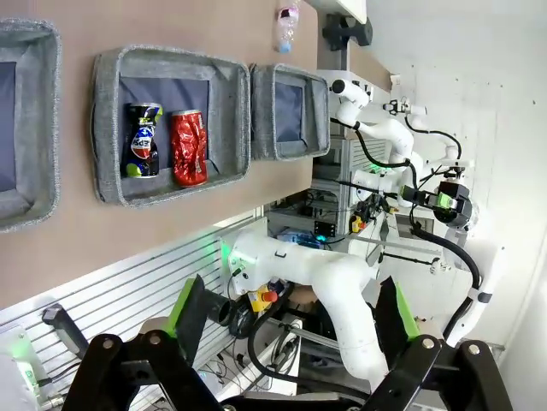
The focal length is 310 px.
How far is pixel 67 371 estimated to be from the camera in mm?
484

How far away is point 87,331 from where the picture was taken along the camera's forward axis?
21.72 inches

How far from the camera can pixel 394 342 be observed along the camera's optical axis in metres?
0.106

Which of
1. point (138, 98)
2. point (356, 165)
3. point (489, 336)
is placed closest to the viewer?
point (138, 98)

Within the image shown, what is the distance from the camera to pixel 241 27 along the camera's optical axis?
602 mm

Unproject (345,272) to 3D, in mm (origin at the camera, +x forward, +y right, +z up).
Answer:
(761, 170, -158)

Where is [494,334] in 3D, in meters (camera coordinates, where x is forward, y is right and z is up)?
(2.924, 2.644, -1.520)

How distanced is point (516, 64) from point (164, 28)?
3.539m

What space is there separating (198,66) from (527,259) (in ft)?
12.125

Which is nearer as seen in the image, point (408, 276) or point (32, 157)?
point (32, 157)

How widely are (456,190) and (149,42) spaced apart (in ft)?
2.124

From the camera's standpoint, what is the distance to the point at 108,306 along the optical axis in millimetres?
595

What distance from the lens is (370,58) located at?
2120mm

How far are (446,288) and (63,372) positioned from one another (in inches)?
149.30

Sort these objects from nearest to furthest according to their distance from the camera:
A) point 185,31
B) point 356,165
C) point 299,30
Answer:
point 185,31 → point 299,30 → point 356,165

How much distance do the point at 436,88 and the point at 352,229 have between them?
7.040 feet

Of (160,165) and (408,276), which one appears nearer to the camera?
(160,165)

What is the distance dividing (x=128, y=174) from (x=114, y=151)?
83mm

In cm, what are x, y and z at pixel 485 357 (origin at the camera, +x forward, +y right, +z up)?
(8.0, 7.0, -5.0)

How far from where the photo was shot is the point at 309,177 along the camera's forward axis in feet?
3.348

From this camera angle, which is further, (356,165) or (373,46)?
(373,46)

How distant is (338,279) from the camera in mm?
743

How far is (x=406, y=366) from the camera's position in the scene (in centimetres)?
8.3
